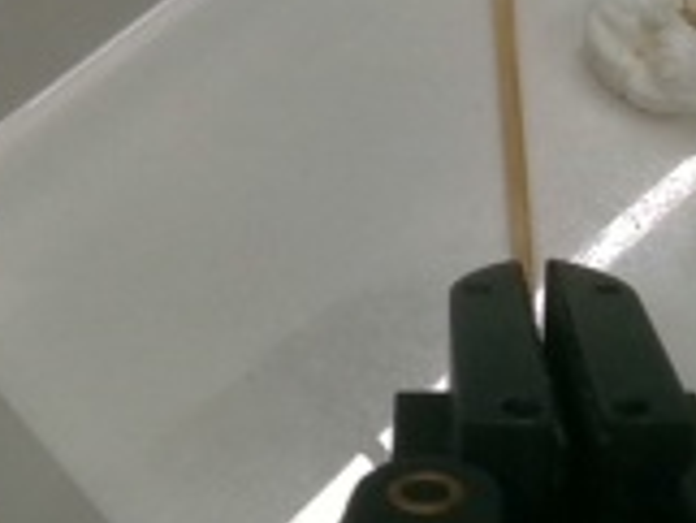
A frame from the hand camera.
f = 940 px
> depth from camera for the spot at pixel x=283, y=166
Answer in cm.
12.9 cm
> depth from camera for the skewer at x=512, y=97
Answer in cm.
13.0 cm
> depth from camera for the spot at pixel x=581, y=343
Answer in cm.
8.4 cm
